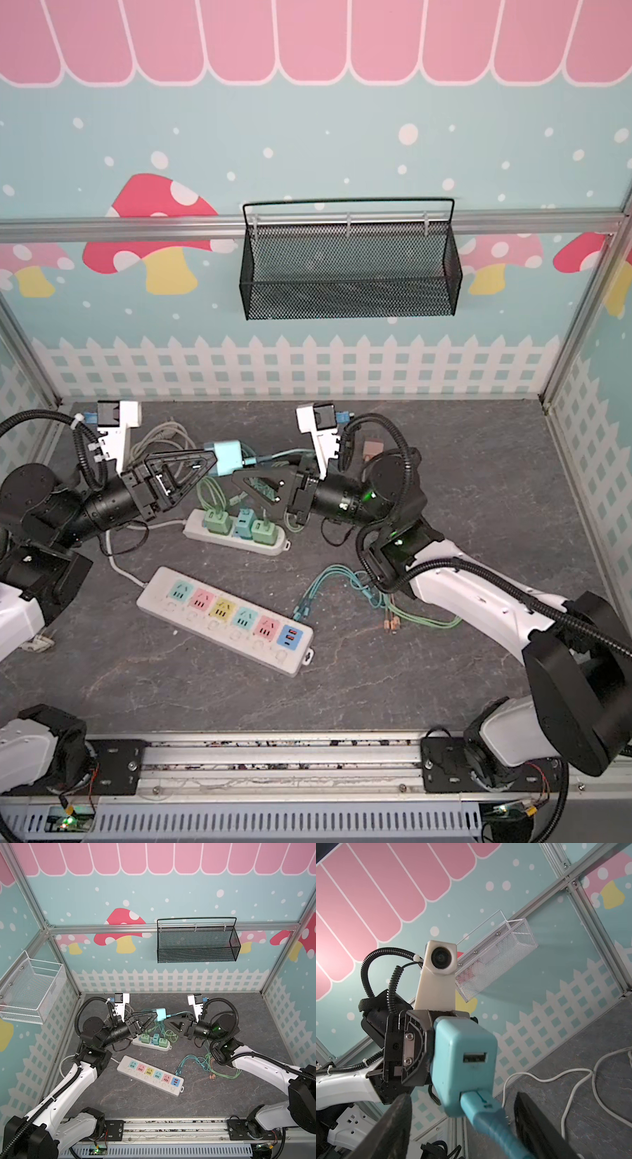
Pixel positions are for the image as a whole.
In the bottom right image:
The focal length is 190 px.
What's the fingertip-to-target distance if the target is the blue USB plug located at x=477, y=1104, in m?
0.011

